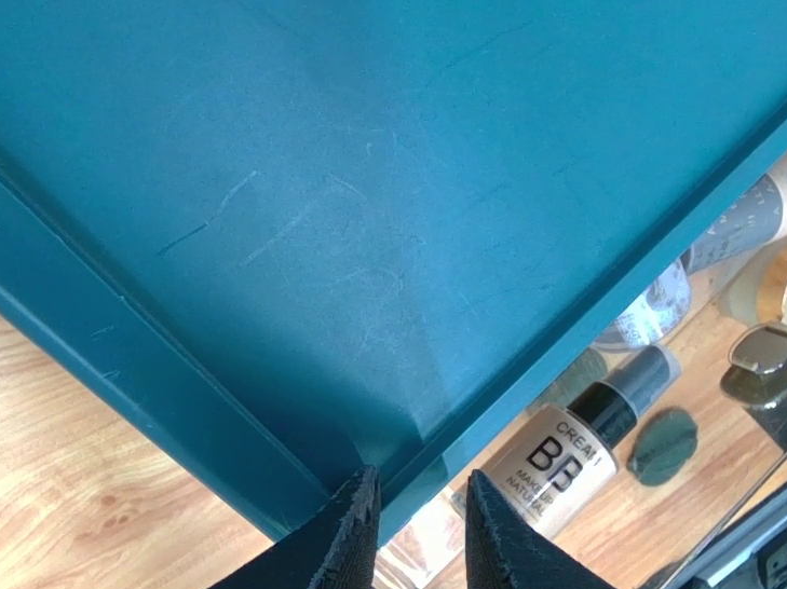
Say whether the teal-topped organiser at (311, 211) is less than 10 cm from the pincer tips. Yes
